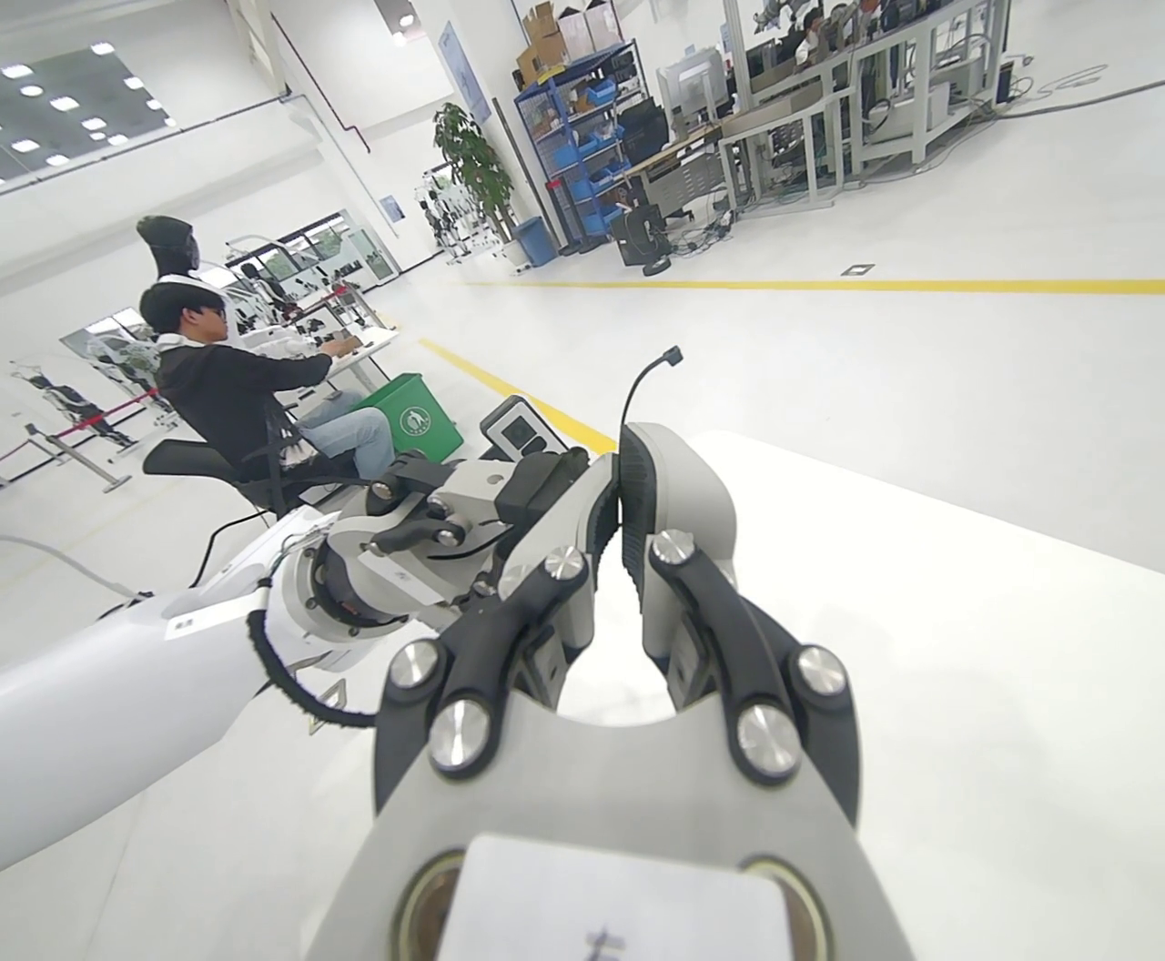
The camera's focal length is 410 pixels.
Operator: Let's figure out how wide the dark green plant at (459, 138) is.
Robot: 21.1 inches
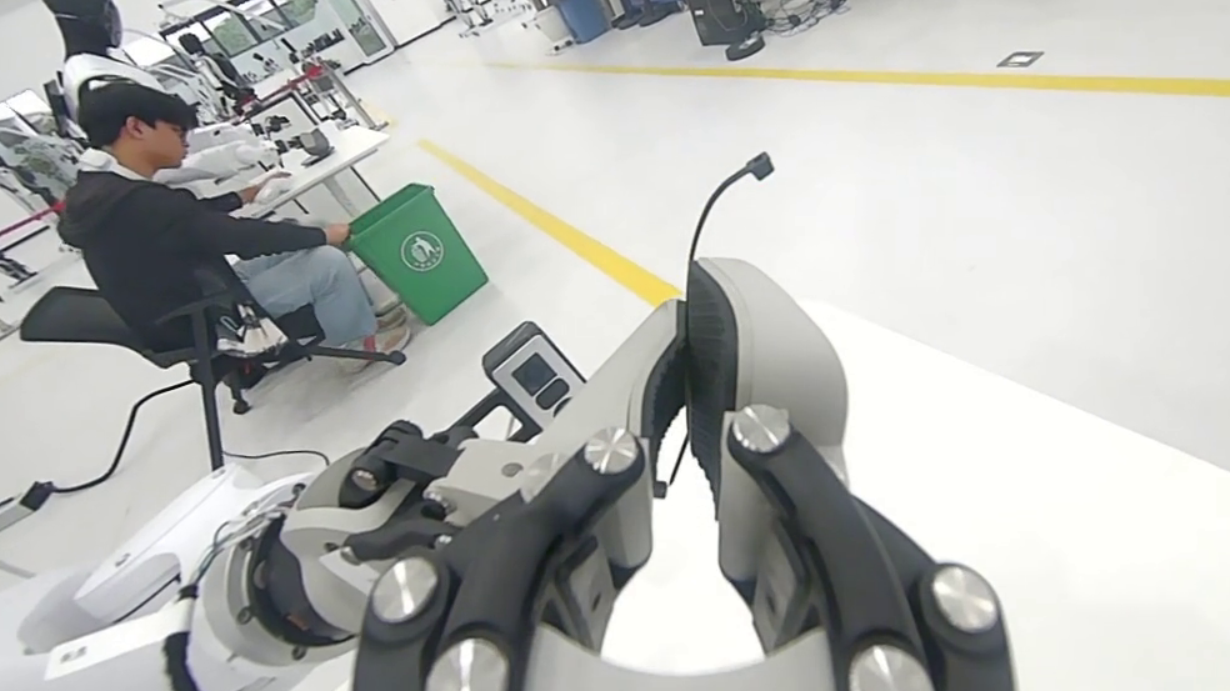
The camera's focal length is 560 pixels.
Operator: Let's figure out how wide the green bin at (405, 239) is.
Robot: 13.1 inches
